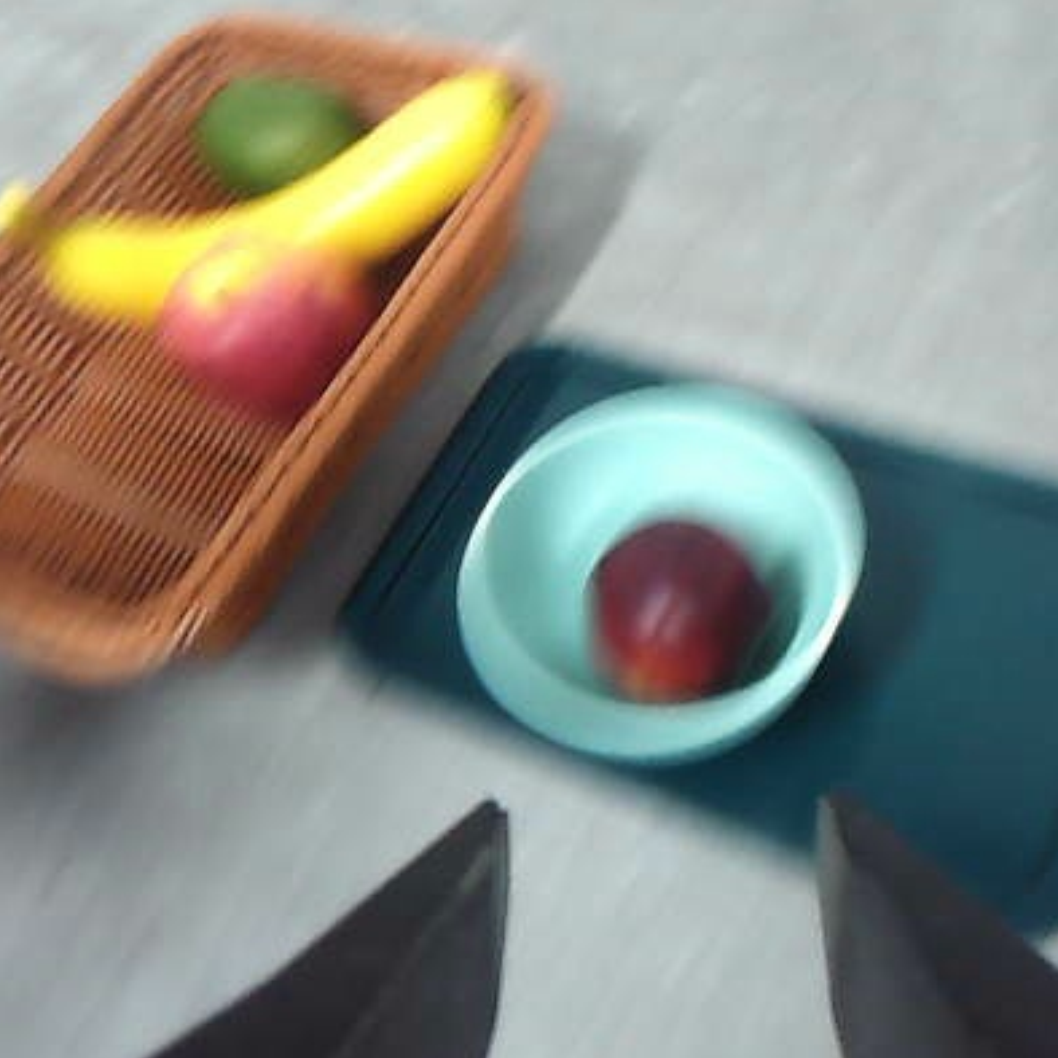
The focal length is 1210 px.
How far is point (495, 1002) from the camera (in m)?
0.115
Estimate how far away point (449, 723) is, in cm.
42.1
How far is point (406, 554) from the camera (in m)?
0.453
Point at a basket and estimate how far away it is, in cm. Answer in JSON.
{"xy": [22, 511], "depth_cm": 48.4}
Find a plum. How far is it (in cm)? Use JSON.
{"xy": [678, 605], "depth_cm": 36.3}
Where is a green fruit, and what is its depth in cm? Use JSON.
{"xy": [275, 127], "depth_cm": 50.8}
